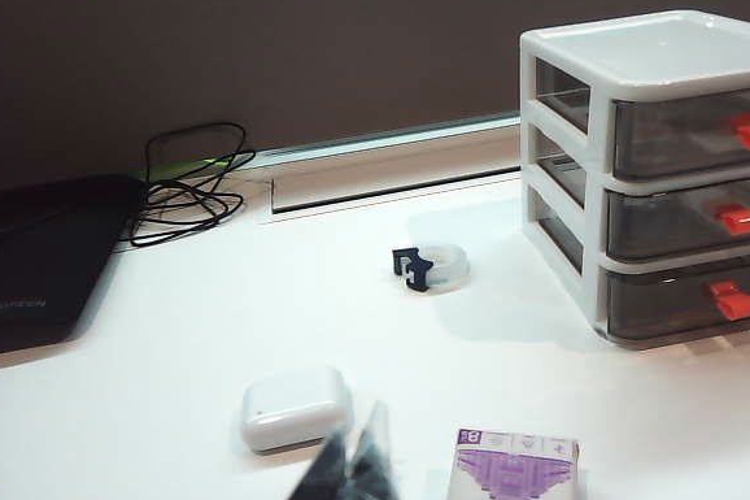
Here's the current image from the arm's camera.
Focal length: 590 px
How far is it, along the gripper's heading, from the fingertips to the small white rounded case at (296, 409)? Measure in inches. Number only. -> 6.0
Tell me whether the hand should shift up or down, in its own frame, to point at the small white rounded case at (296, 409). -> down
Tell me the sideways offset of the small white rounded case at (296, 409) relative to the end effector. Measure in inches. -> left by 2.0
